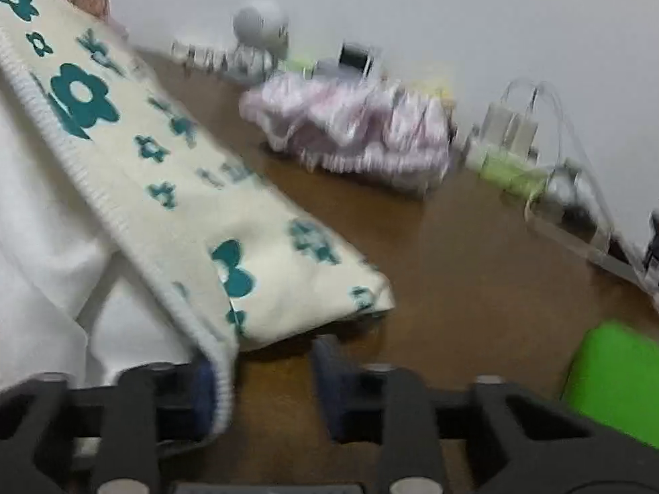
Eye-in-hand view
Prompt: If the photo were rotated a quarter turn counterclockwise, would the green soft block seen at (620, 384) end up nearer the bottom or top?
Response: Top.

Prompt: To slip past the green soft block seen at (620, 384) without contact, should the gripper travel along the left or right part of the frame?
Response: Left.

